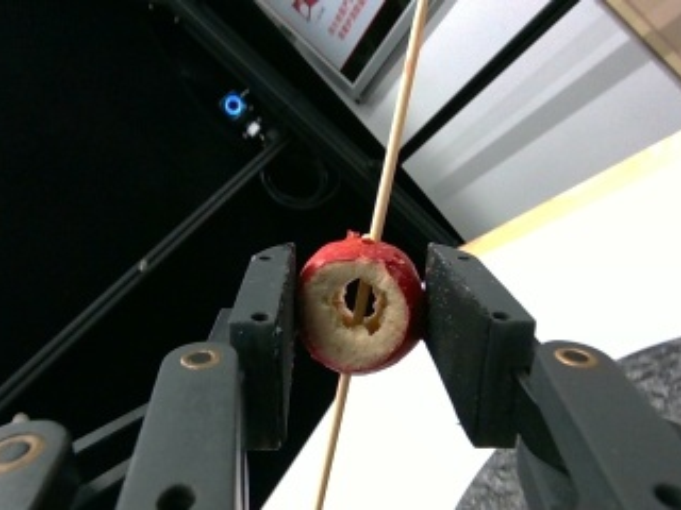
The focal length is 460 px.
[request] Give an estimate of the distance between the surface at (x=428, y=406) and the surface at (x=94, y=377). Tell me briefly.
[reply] Looks like 41.8 inches.
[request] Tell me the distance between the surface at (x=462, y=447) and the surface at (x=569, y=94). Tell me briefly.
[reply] Estimated: 53.0 inches.
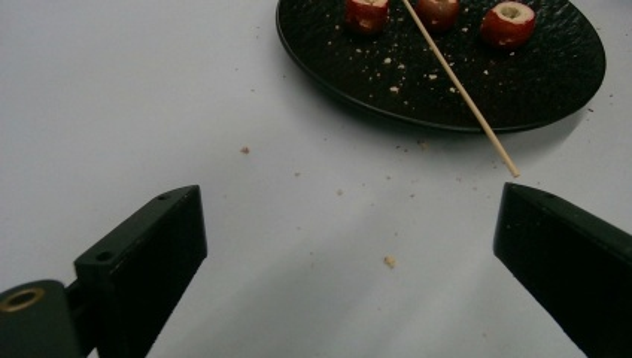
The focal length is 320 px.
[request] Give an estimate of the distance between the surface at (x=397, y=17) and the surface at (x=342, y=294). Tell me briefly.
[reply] Looks like 7.9 inches.
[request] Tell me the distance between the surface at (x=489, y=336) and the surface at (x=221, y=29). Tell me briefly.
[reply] Estimated: 9.7 inches.
